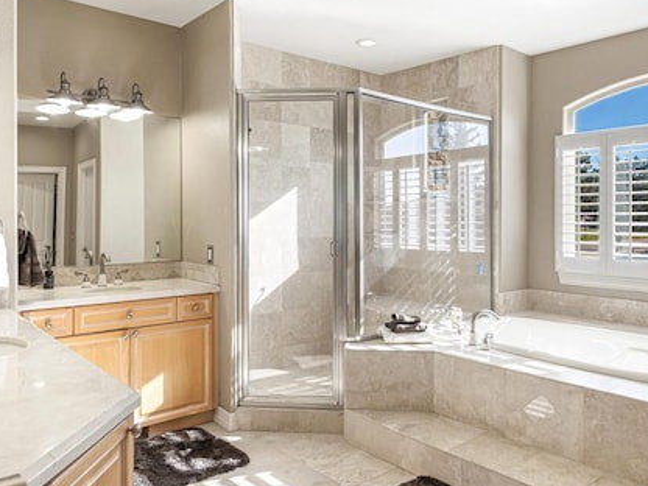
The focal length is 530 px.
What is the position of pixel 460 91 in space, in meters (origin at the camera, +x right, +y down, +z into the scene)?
(1.15, -1.28, 4.46)

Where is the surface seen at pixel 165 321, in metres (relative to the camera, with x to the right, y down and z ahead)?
(-0.99, 0.49, 3.30)

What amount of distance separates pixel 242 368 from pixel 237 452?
557 mm

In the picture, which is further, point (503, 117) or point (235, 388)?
point (503, 117)

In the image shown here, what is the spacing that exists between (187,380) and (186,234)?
3.53 ft

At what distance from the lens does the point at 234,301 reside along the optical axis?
3410 mm

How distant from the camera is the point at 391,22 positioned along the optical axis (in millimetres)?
3727

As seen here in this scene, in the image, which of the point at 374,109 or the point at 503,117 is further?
the point at 503,117

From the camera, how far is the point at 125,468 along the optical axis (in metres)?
1.42

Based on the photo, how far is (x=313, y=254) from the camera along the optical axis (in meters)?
3.53

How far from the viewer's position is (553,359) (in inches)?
117

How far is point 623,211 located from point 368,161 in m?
1.90

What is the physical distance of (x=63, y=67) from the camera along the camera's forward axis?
335 cm

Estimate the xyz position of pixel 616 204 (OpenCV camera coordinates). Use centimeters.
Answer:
(211, -28, 386)

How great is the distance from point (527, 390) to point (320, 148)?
1.89 meters

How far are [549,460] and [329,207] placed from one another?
188cm

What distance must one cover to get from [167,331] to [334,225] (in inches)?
49.5

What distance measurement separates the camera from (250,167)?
3453 mm

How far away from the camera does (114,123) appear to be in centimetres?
361

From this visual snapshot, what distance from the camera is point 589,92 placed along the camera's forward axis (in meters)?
4.02
